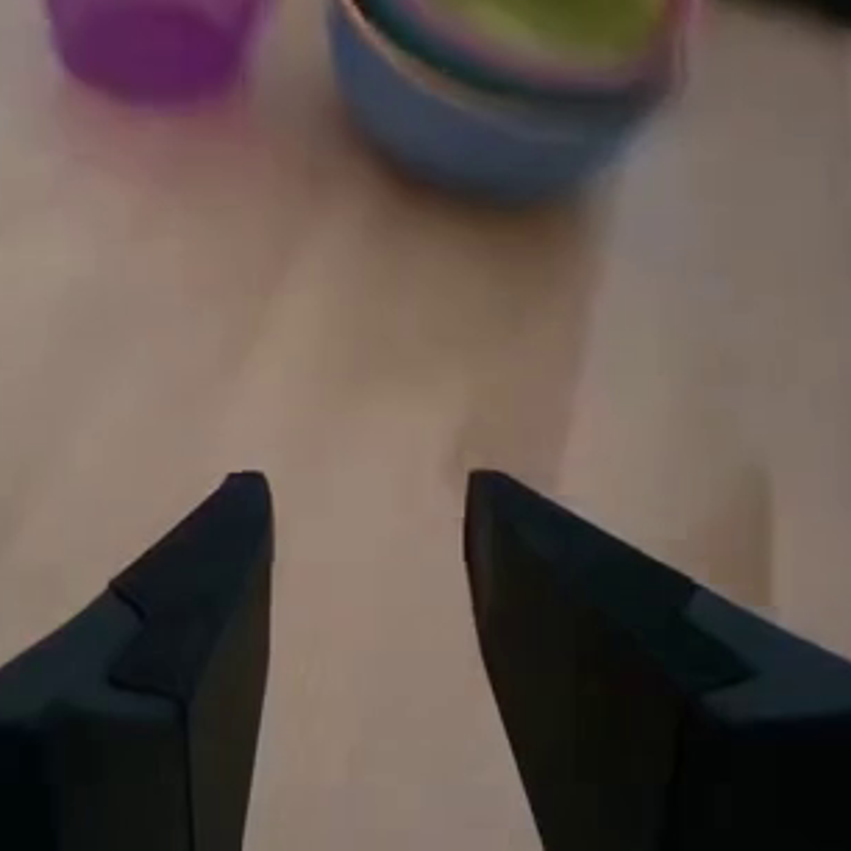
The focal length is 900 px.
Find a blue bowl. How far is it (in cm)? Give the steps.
Position in the image: (493, 146)
Endpoints: (329, 25), (596, 170)
Size in pixels = sqrt((596 - 329)^2 + (170 - 25)^2) = 304 px
Physical size: about 13.6 cm
Distance from the camera = focal length * physical size / size in pixels = 900 * 13.6 / 304 = 40.3 cm
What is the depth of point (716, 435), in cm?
37.9
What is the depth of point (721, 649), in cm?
6.4
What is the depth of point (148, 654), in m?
0.064
